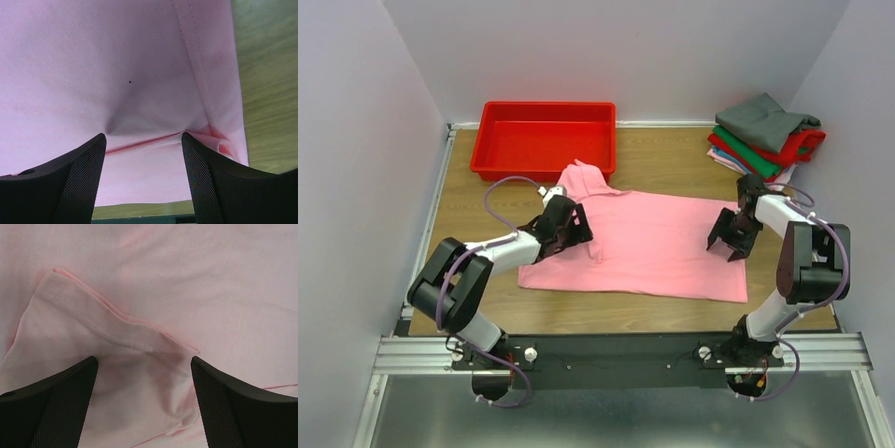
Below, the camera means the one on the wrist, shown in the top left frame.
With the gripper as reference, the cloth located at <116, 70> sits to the left.
